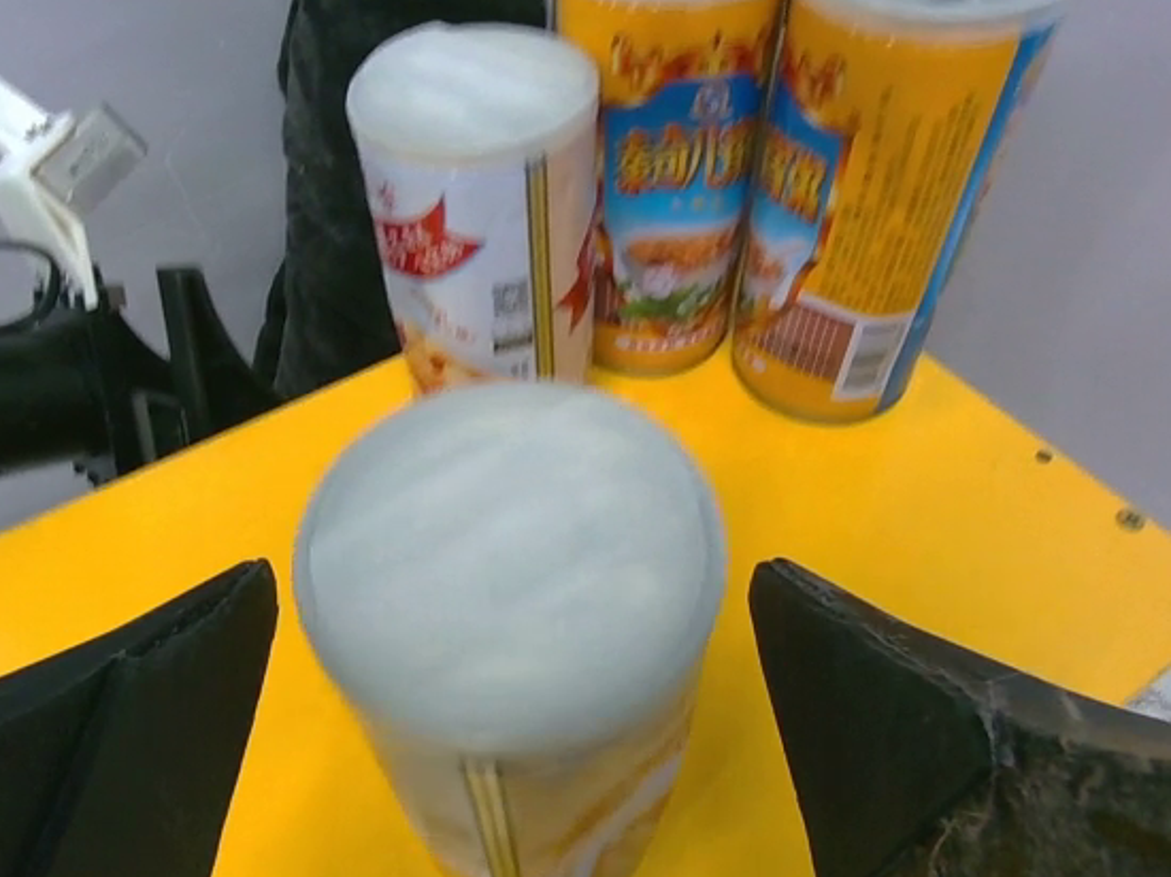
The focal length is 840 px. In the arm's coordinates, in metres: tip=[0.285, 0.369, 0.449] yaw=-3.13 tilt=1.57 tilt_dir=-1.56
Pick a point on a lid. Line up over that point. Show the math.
Lid: at (507, 556)
Going straight down, the gripper lands at: (514, 575)
Offset right in the image ≈ 0.001 m
Offset up in the image ≈ -0.012 m, ignoring height (the point only appears above the landing spot because of the viewpoint)
Image right, in the arm's axes = (cos(yaw), sin(yaw)) = (cos(-3.13), sin(-3.13)) = (-1.000, -0.012)
Image up, in the arm's axes = (-sin(yaw), cos(yaw)) = (0.012, -1.000)
Move = offset right * image right + offset up * image up = 0.001 * (-1.000, -0.012) + (-0.012) * (0.012, -1.000) = (-0.001, 0.012) m
Goal = tip + move = (0.285, 0.369) + (-0.001, 0.012) = (0.284, 0.381) m
Length of the move = sqrt((-0.001)^2 + 0.012^2) = 0.012 m
Lined up to begin with (within 0.02 m)? 0.012 < 0.02, so yes
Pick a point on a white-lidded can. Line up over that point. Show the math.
White-lidded can: at (471, 116)
Going straight down, the gripper lands at: (514, 575)
Offset right in the image ≈ -0.010 m
Offset up in the image ≈ 0.118 m
Image right, in the arm's axes = (cos(yaw), sin(yaw)) = (cos(-3.13), sin(-3.13)) = (-1.000, -0.012)
Image up, in the arm's axes = (-sin(yaw), cos(yaw)) = (0.012, -1.000)
Move = offset right * image right + offset up * image up = -0.010 * (-1.000, -0.012) + 0.118 * (0.012, -1.000) = (0.011, -0.118) m
Goal = tip + move = (0.285, 0.369) + (0.011, -0.118) = (0.296, 0.251) m
Length of the move = sqrt(0.011^2 + (-0.118)^2) = 0.119 m
Lined up to begin with (within 0.02 m)? 0.119 >= 0.02, so no
